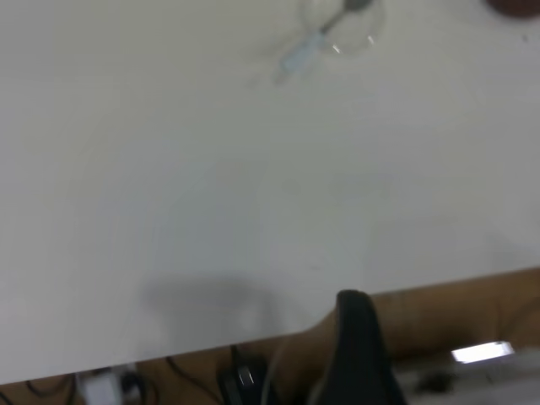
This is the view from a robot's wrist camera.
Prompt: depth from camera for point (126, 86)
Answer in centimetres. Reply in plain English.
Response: From where the picture was taken, point (126, 86) is about 51.9 centimetres away.

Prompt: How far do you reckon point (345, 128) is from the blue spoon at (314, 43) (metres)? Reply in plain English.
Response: As the crow flies, point (345, 128) to the blue spoon at (314, 43) is 0.095 metres.

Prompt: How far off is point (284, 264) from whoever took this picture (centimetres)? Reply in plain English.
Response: From the lens, point (284, 264) is about 52.1 centimetres away.

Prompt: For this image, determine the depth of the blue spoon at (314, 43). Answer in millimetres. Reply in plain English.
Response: The depth of the blue spoon at (314, 43) is 539 millimetres.

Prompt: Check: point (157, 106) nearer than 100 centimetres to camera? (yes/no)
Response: Yes.

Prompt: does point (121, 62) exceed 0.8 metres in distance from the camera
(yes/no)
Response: No.

